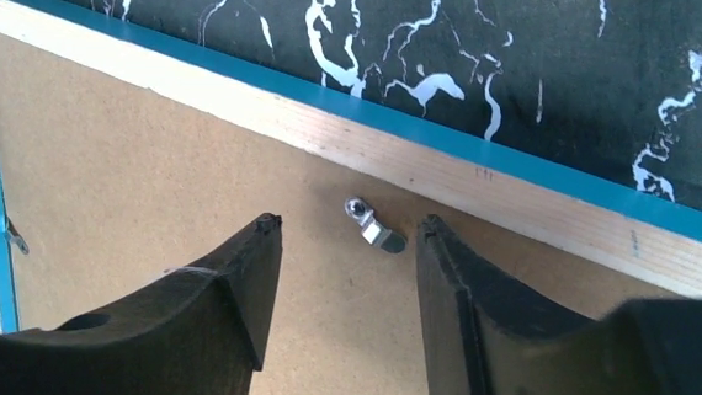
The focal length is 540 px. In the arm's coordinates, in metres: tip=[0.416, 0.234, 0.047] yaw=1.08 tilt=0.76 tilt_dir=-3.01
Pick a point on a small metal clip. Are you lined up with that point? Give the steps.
Small metal clip: pixel (376, 228)
Going straight down, the gripper lands at: (371, 208)
Error right in the image: about 0.004 m
Error up in the image: about -0.005 m
Image right, in the arm's axes = (cos(yaw), sin(yaw)) = (cos(1.08), sin(1.08)) = (0.471, 0.882)
Image up, in the arm's axes = (-sin(yaw), cos(yaw)) = (-0.882, 0.471)
Move = error right * image right + error up * image up = 0.004 * (0.471, 0.882) + (-0.005) * (-0.882, 0.471) = (0.006, 0.001) m
Goal = tip + move = (0.416, 0.234) + (0.006, 0.001) = (0.422, 0.235) m
Distance to move = sqrt(0.006^2 + 0.001^2) = 0.006 m
Lined up (within 0.02 m)? 0.006 < 0.02, so yes
